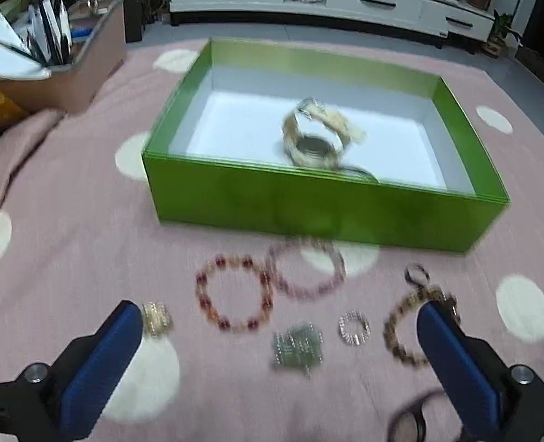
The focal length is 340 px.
[request] Check: the spot at pixel (x=245, y=103) nearer than 0.7 m to camera? True or false?
[reply] True.
[request] is the dark watch seen at (x=421, y=427) nearer to camera compared to the green box seen at (x=322, y=200)
True or false?
[reply] True.
[request] Looking at this photo, is the spot at pixel (x=461, y=2) farther from the camera than the spot at pixel (x=139, y=211)? True or false?
[reply] True.
[request] What's the length of the vector from the dark watch seen at (x=421, y=427) to the spot at pixel (x=247, y=139)?
[reply] 0.298 m.
[request] Do you think the spot at pixel (x=286, y=362) or the spot at pixel (x=247, y=139) is closer to the camera?
[reply] The spot at pixel (x=286, y=362).
